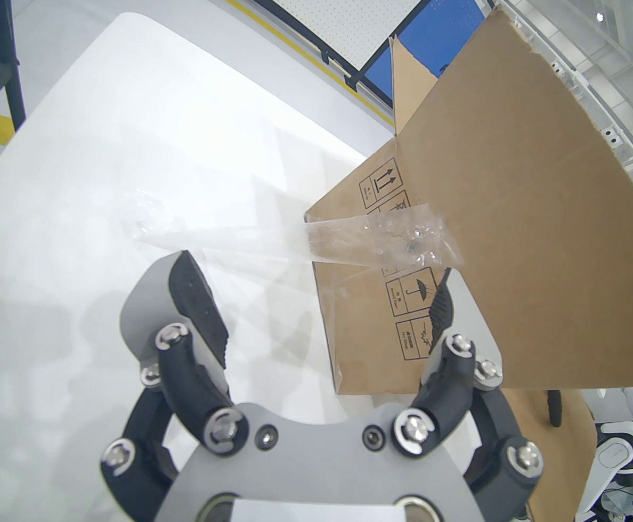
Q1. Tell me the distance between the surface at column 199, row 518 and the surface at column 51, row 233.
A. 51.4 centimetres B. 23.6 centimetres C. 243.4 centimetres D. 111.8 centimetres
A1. B. 23.6 centimetres

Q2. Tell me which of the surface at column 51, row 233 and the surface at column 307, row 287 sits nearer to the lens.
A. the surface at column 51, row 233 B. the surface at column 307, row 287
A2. A. the surface at column 51, row 233

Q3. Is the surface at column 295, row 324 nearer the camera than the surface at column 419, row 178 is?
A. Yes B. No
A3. B. No

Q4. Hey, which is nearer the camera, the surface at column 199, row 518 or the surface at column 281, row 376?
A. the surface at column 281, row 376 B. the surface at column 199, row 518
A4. B. the surface at column 199, row 518

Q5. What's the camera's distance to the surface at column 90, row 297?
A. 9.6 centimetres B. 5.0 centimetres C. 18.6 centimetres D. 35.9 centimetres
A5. C. 18.6 centimetres

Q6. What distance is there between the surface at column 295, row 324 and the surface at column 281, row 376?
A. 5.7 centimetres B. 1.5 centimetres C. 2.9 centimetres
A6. A. 5.7 centimetres

